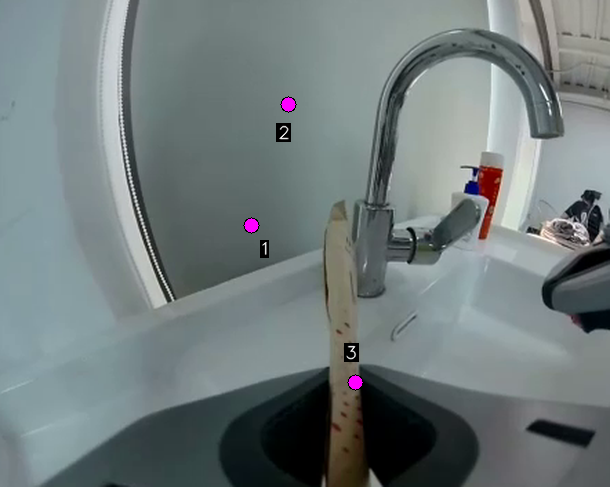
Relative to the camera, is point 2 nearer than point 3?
no
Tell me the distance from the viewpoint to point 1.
The camera's distance to point 1 comes out to 13.6 in.
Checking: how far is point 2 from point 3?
Straight-line distance, point 2 to point 3: 15.0 in.
